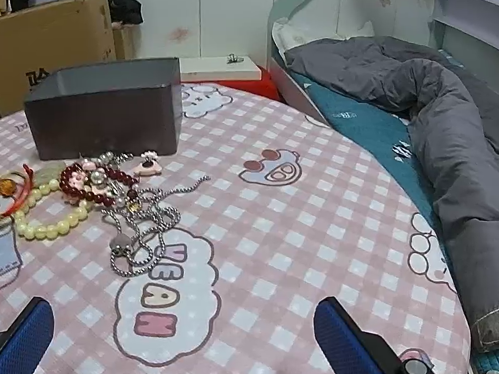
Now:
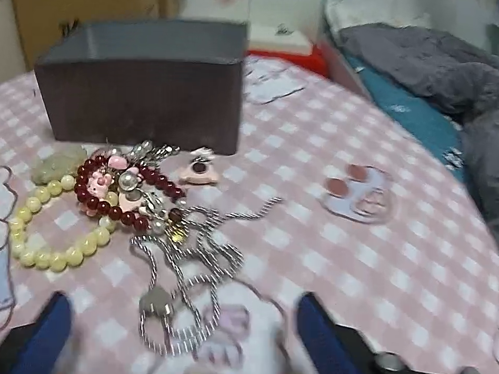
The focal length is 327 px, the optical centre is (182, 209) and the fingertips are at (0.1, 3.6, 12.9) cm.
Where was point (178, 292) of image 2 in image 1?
[136, 239]
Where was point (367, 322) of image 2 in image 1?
[277, 245]
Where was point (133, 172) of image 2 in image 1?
[101, 171]
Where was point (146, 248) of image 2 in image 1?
[113, 217]
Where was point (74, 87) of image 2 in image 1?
[53, 117]
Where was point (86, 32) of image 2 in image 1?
[56, 75]
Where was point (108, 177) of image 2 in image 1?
[83, 175]
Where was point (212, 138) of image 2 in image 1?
[155, 144]
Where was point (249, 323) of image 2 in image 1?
[187, 252]
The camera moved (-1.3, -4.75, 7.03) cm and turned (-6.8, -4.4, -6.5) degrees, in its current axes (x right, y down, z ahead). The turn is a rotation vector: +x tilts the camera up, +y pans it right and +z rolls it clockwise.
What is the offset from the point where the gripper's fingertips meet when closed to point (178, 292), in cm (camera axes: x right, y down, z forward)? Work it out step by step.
Match in image 1: (136, 239)
Lens distortion: small
Corrected for the turn = (136, 239) rotated by (6.8, 4.4, 6.5) degrees = (161, 196)
Shift in y = 196 - 292 = -96 px
Pixels from centre = 196 - 209 = -13 px
Depth = (focal length * move down - pixels from centre * move ahead) / shift = (327 * (-4.75) - (-13) * 7.03) / (-96) = (-1553.25 - (-91.39)) / (-96) = -1461.86 / (-96) = 15.2 cm
Right of the camera = (x - centre x) * depth / focal length = (178 - 182) * 15.2 / 327 = -0.2 cm
Down from the camera = (y - centre y) * depth / focal length = (292 - 209) * 15.2 / 327 = 3.9 cm
From the fingertips = (right, down, depth) - fingertips = (-0.2, 3.9, 15.2) - (0.1, 3.6, 12.9) = (-0.3, 0.3, 2.3) cm
Between the fingers? no
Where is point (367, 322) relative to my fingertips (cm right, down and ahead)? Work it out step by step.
Match in image 1: (277, 245)
Lens distortion: too large to triangulate
Depth by eye ≈ 13.3 cm
Right of the camera ≈ 9.0 cm
Down from the camera ≈ 5.5 cm
From the fingertips = (right, down, depth) - fingertips = (9.0, 5.5, 13.3) - (0.1, 3.6, 12.9) = (8.9, 1.9, 0.4) cm
Between the fingers? no
